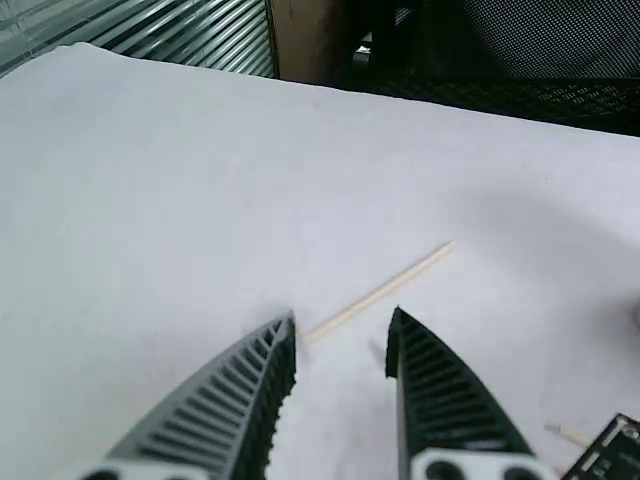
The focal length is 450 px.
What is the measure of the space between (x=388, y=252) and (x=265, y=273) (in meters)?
0.076

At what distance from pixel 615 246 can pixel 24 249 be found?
362 millimetres

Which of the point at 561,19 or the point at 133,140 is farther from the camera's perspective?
the point at 561,19

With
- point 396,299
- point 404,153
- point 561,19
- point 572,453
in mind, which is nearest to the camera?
point 572,453

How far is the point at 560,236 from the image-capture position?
28.6 centimetres

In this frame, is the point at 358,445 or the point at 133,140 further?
the point at 133,140

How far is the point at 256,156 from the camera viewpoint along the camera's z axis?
34.4 centimetres

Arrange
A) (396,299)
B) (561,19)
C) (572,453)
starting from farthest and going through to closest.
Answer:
1. (561,19)
2. (396,299)
3. (572,453)

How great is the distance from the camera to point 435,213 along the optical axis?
302 millimetres

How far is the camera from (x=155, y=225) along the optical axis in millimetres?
293

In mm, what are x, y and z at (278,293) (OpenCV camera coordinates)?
(-18, 33, 259)

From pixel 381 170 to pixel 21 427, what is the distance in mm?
261

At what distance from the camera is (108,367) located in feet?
0.754

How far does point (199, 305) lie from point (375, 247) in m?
0.111

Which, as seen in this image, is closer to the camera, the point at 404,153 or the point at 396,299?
the point at 396,299

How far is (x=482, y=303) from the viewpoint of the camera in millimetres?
255

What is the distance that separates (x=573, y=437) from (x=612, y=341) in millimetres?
62

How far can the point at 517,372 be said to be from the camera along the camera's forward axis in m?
0.227

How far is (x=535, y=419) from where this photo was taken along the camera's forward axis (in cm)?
21.1

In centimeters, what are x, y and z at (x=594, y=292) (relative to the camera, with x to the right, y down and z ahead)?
(16.1, 3.3, 25.9)

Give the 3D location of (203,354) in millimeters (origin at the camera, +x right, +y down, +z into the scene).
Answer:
(-55, 62, 234)

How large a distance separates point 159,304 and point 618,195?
0.307 m

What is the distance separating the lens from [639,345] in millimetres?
236
